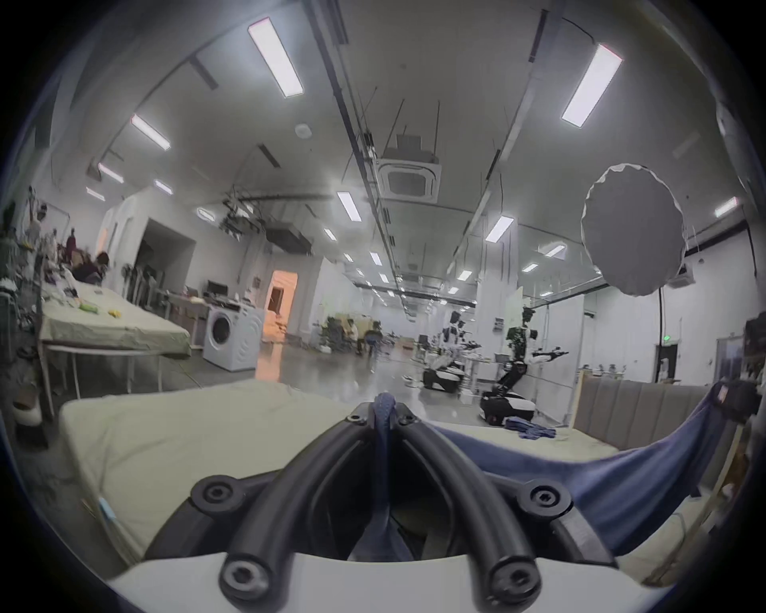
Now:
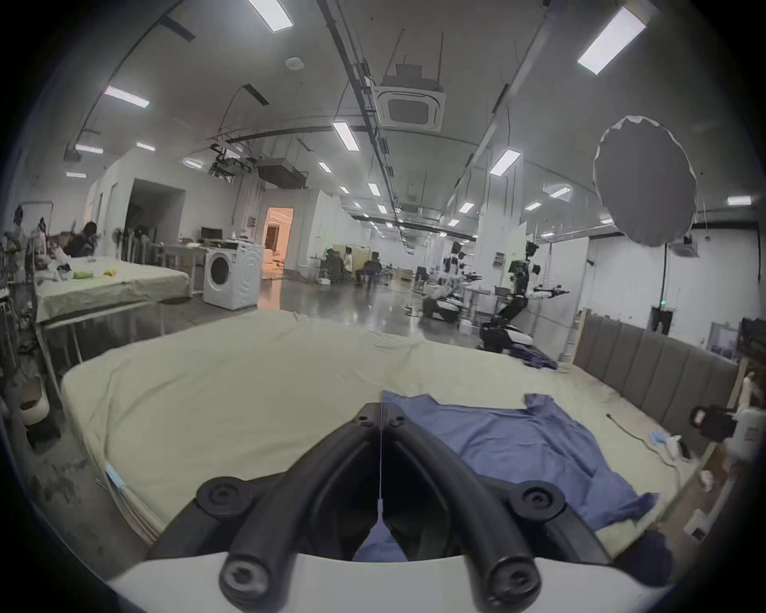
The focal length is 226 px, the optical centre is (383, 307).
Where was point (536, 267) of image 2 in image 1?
[533, 332]
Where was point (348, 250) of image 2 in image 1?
[350, 320]
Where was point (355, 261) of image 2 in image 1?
[357, 329]
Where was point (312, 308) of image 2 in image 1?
[312, 375]
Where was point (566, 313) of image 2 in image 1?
[567, 373]
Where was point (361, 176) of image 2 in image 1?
[363, 245]
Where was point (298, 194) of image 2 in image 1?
[303, 260]
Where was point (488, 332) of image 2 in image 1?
[488, 402]
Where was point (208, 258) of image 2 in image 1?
[210, 316]
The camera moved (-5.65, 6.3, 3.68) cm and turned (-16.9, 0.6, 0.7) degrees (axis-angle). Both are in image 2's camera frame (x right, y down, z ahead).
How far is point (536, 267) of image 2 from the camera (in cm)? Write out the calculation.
In image 1: (533, 332)
Lens distortion: too large to triangulate
Depth ≈ 234.3 cm
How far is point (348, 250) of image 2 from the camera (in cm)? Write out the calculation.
In image 1: (350, 320)
Lens distortion: small
Without the rotation = (350, 320) rotated by (16.9, -0.6, -0.7) degrees = (346, 253)
Shift in y = 253 - 250 = 3 px, too small to triangulate
Depth ≈ 698.1 cm
